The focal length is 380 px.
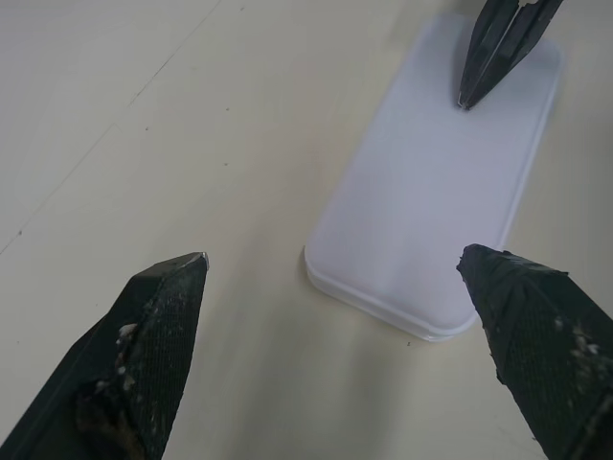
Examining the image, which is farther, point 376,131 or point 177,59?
point 177,59

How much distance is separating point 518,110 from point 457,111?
0.121 ft

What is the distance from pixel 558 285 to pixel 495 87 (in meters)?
0.211

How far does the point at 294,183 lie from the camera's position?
226 millimetres

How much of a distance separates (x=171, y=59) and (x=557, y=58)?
0.273 meters

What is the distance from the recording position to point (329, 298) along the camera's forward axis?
19.8 centimetres

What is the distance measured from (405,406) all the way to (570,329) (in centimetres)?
13.0

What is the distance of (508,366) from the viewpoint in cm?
7.9

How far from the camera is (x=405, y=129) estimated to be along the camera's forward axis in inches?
9.01

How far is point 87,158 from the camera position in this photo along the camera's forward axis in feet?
0.854

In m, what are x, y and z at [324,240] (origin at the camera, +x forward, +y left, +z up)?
(0.204, -0.010, -0.004)

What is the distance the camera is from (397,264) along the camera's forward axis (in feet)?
0.651

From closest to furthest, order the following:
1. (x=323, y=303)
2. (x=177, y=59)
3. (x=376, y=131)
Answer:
(x=323, y=303), (x=376, y=131), (x=177, y=59)

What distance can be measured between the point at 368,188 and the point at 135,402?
0.173 m

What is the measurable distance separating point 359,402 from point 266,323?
59 mm

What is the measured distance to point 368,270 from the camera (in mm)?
198

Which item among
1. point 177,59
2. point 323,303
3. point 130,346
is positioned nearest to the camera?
point 130,346

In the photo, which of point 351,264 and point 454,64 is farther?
point 454,64

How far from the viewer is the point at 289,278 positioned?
204mm

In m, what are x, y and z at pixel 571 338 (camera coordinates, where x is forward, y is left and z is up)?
(0.062, -0.044, -0.018)

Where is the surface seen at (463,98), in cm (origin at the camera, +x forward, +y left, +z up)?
(22.6, -9.4, 8.1)

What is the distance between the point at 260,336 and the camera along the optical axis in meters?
0.194

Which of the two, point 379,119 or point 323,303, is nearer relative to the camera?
point 323,303
